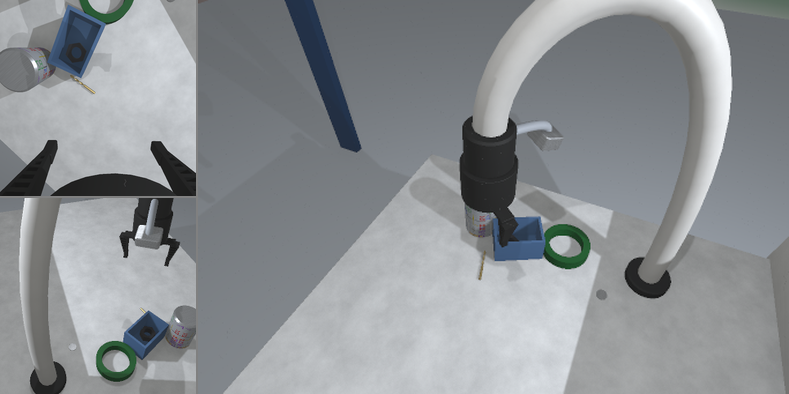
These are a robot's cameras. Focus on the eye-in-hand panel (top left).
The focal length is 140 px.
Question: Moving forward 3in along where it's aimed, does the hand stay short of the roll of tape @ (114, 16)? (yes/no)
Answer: Yes.

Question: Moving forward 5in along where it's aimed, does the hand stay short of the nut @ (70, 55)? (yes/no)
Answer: Yes.

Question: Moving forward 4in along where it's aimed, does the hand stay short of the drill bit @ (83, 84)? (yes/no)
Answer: Yes.

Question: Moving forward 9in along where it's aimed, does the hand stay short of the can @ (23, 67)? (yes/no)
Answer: No.

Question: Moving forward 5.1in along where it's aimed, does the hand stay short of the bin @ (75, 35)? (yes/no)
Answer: Yes.

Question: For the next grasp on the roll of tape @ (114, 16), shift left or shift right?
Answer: Right.

